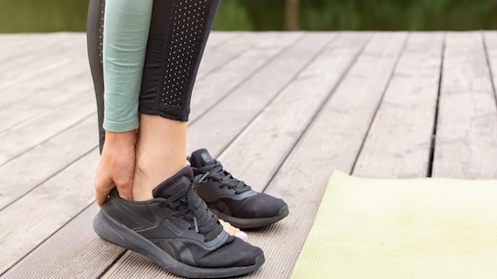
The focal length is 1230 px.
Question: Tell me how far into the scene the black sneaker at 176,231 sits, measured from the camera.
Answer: 1.80 m

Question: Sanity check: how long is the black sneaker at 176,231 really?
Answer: 0.25 m

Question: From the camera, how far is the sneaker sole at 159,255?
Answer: 1.80 m

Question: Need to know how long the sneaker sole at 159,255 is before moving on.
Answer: 0.25 m

